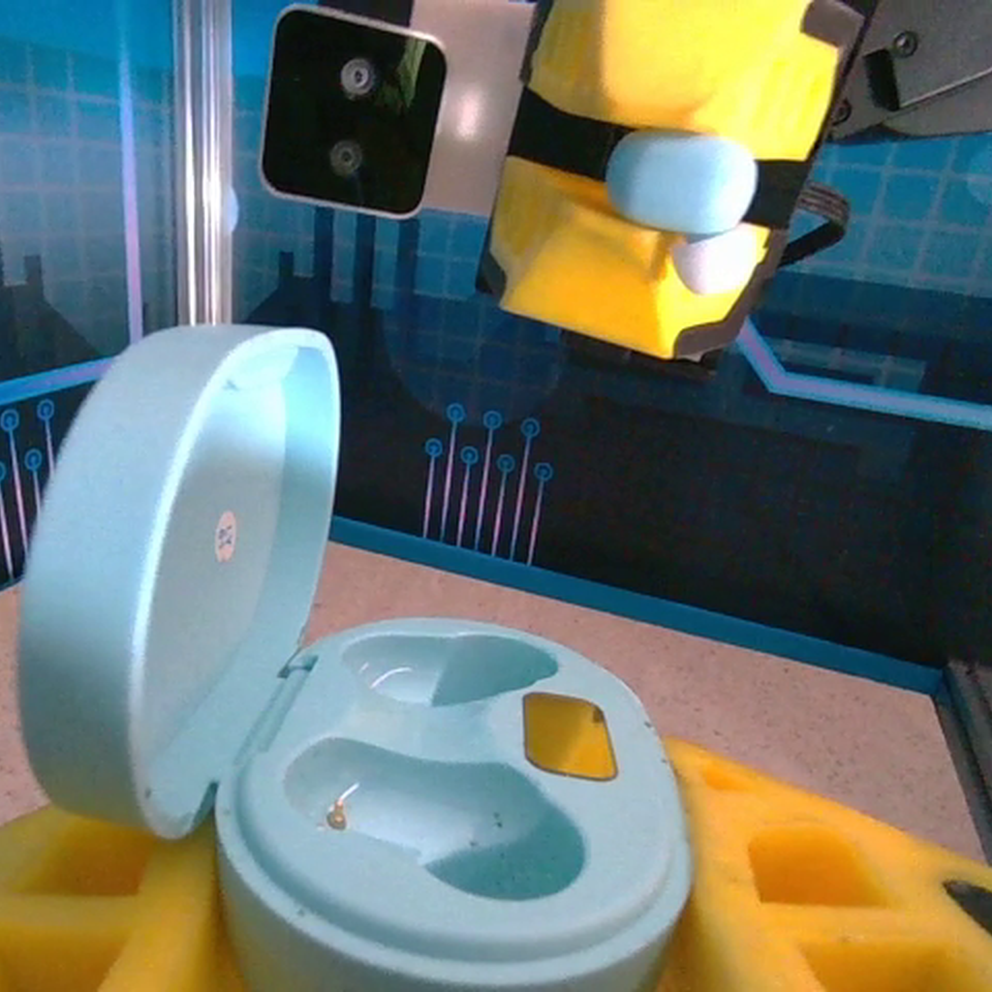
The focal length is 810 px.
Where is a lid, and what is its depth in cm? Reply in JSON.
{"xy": [108, 687], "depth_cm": 4.8}
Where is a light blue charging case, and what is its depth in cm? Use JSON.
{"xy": [397, 852], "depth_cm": 5.8}
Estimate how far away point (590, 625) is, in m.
0.669
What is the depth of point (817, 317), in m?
0.622
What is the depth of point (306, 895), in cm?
5.4
